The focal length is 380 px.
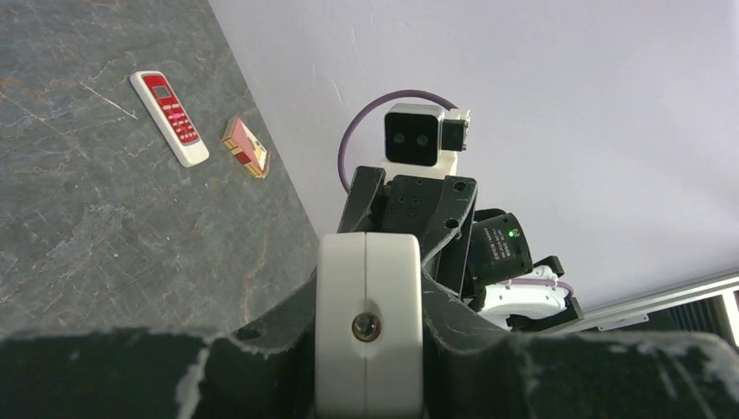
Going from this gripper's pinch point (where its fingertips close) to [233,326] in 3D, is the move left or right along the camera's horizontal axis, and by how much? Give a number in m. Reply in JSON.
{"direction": "left", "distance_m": 0.027}

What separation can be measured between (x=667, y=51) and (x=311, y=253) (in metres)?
0.775

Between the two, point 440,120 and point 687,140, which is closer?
point 440,120

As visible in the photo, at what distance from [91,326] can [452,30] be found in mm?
727

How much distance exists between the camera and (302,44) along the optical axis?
0.784 meters

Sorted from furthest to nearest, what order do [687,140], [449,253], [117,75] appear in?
1. [687,140]
2. [117,75]
3. [449,253]

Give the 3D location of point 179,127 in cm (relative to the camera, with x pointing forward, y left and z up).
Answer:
(51.0, 26.8, 11.4)

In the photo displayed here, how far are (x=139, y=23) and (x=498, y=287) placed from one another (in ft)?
1.998

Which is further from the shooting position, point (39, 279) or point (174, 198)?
point (174, 198)

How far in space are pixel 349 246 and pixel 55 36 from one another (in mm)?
509

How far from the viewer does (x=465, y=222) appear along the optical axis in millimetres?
246

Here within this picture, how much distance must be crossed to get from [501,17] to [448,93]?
0.168 m

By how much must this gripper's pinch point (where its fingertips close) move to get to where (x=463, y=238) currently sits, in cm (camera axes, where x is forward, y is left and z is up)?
(9.4, -5.9, 0.0)

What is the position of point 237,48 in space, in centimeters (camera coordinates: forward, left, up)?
(80.2, 29.6, 34.7)

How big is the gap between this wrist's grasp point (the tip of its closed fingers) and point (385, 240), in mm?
76

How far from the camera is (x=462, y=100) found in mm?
761

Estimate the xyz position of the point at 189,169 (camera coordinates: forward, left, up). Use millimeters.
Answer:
(525, 261, 57)

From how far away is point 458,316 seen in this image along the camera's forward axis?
0.287ft

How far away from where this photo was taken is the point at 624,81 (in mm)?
705

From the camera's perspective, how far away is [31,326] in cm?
29.1

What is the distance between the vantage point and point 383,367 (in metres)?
0.067

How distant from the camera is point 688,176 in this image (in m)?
0.730

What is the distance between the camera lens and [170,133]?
1.626 feet

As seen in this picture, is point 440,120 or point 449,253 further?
point 440,120

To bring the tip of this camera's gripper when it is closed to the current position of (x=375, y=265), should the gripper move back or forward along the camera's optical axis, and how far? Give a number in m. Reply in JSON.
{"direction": "back", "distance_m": 0.077}

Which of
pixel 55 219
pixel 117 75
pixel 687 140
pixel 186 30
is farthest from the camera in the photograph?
pixel 687 140

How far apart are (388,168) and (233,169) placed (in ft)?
1.364
